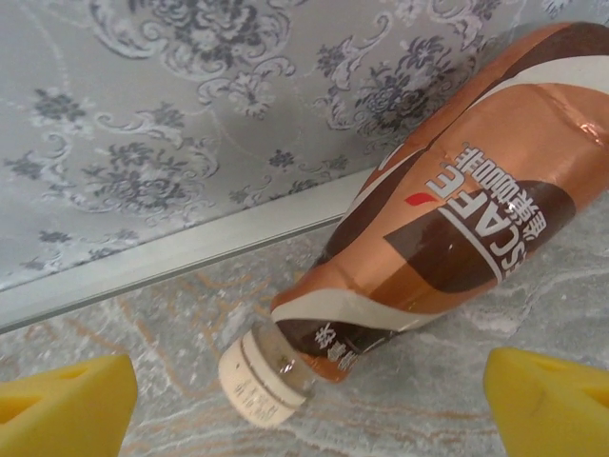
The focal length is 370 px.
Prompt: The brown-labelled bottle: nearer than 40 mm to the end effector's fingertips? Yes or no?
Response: No.

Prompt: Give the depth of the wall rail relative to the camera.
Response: Estimated at 182 mm.

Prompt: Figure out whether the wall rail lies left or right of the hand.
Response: I'd say left.

